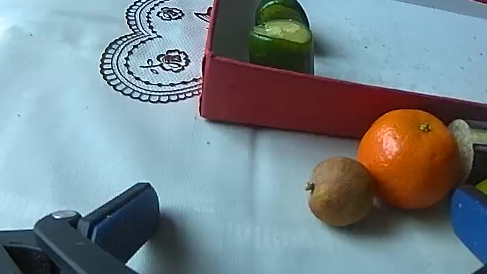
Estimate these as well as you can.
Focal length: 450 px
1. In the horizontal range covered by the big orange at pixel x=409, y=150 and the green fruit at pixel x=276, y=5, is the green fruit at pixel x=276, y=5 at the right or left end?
left
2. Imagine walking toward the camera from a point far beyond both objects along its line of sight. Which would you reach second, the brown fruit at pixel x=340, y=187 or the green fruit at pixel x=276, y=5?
the brown fruit
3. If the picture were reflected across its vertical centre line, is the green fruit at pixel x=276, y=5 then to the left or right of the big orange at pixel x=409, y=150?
right
